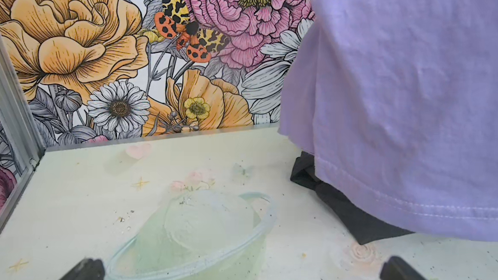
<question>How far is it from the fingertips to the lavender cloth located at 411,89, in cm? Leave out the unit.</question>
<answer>18.4</answer>
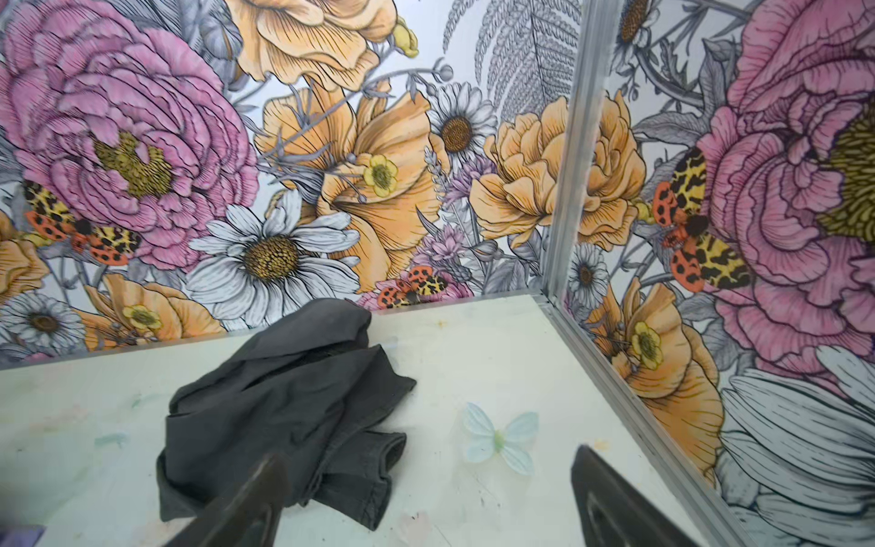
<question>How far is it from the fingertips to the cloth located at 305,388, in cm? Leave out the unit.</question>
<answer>30.5</answer>
